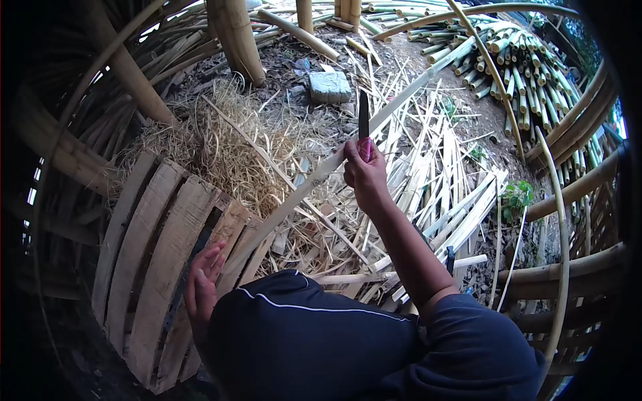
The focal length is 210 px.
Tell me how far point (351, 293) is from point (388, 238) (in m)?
0.35

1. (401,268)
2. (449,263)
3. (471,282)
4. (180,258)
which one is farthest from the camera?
(471,282)

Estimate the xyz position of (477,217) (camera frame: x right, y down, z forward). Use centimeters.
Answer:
(68.4, 10.8, 67.4)

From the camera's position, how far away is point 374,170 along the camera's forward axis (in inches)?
13.43

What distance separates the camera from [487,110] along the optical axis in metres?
1.11

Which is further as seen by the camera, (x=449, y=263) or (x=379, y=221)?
(x=449, y=263)

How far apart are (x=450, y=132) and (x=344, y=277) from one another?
3.051ft

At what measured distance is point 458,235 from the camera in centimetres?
62.6

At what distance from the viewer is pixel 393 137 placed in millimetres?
856

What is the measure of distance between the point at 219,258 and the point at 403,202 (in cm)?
64.4

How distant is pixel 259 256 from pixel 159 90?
139.3 cm

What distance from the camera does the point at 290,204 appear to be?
35.6cm

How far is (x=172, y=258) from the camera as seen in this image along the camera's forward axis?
30.0cm

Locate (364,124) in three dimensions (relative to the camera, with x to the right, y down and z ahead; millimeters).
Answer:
(86, -123, 350)

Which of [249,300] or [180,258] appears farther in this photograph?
[180,258]

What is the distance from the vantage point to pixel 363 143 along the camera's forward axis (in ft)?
1.18

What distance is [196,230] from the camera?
0.32 metres

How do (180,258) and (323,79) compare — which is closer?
(180,258)

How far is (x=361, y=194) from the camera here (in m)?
0.35

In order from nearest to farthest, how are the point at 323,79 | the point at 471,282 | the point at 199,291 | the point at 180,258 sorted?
1. the point at 199,291
2. the point at 180,258
3. the point at 471,282
4. the point at 323,79

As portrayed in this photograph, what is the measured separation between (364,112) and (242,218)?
0.32 metres

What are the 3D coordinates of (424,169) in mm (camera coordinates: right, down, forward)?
(451, -97, 778)

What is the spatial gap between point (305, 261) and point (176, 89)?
4.534ft
